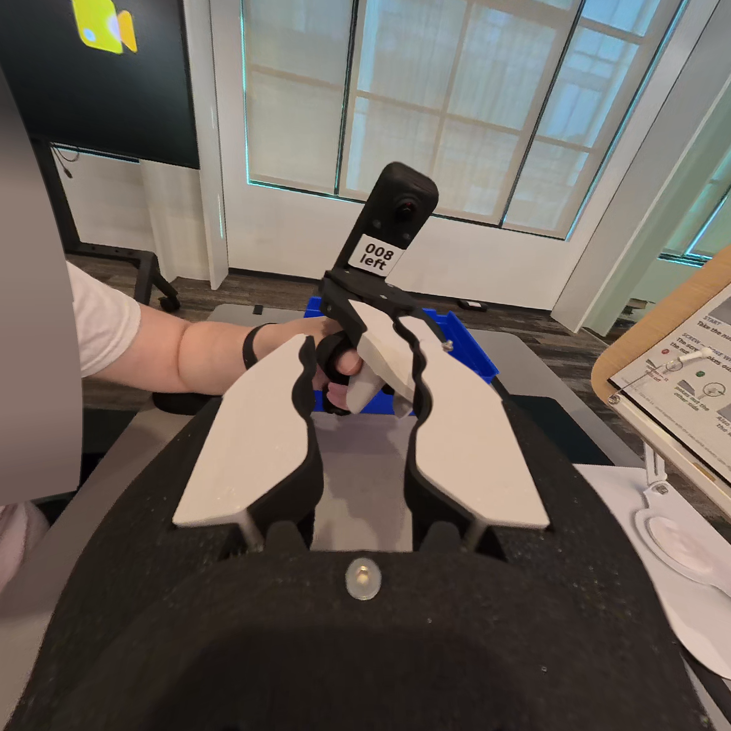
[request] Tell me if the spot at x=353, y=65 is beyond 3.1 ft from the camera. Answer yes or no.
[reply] yes
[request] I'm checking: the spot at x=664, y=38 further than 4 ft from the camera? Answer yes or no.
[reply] yes
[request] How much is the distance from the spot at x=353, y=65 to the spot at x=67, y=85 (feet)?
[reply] About 5.9 ft apart.
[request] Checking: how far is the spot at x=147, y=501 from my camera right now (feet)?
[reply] About 0.2 ft.
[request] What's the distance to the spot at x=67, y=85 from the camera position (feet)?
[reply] Approximately 3.6 ft.
